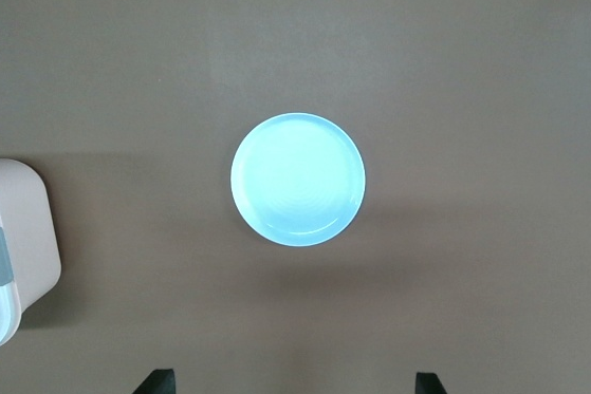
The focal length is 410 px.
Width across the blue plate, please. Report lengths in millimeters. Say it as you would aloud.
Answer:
one hundred eighty-five millimetres
